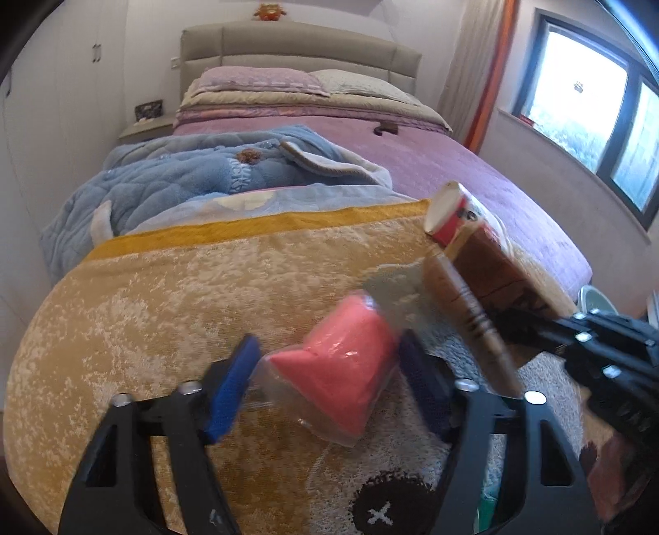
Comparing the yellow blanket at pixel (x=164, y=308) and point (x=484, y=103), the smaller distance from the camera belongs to the yellow blanket at pixel (x=164, y=308).
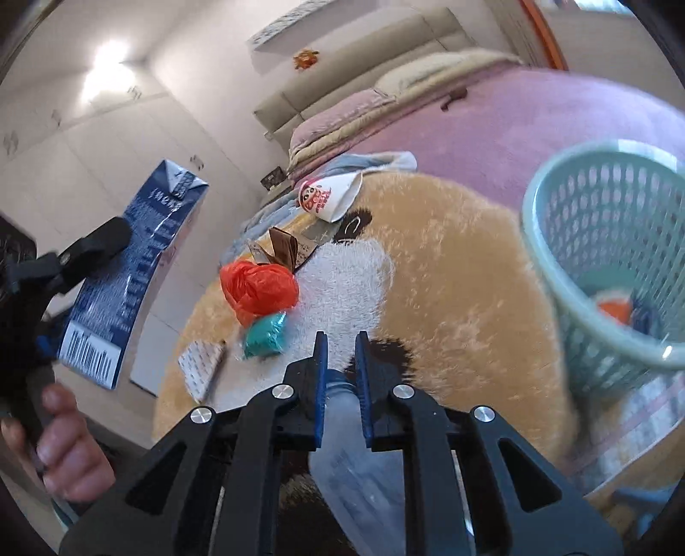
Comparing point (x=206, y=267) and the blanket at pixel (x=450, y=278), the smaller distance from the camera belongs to the blanket at pixel (x=450, y=278).
